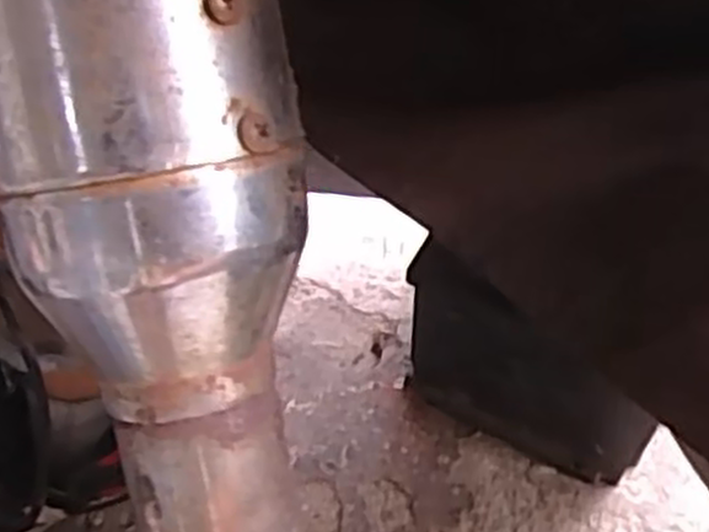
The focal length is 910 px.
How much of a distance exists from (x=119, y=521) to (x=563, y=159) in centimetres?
44.8

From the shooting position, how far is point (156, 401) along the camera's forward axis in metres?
0.157

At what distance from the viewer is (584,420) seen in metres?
0.596

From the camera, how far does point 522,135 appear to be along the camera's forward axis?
1.107ft

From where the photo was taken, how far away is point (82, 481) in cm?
53.5

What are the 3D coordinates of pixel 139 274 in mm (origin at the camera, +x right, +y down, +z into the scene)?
(-39, 2, 159)

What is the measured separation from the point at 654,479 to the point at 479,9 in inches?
17.26

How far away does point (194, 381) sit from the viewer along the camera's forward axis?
157mm

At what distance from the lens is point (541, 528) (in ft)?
2.091

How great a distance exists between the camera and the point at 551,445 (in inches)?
25.55

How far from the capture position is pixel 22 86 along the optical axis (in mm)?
150

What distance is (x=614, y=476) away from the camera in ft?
2.128

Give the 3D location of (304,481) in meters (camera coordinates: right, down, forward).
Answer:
(-0.039, 0.156, 0.656)

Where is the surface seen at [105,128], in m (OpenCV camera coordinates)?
(-0.043, -0.023, 0.152)
